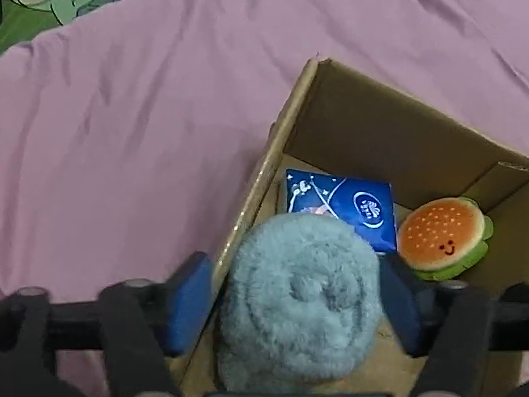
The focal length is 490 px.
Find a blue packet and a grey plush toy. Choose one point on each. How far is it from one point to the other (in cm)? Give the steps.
Blue packet: pixel (361, 204), depth ≈ 29.6 cm
Grey plush toy: pixel (303, 308), depth ≈ 20.9 cm
Gap across the image ≈ 5.2 cm
Depth gap = 29.6 - 20.9 = 8.7 cm
Straight-line distance = √(gap across the image² + depth gap²) = √(5.2² + 8.7²) = 10.1 cm
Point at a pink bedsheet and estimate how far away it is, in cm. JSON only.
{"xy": [99, 154], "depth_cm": 28.9}
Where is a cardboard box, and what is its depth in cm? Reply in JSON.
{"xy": [343, 124], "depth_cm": 29.1}
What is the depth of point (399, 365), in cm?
27.2
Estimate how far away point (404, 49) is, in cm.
41.3
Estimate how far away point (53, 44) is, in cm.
31.7
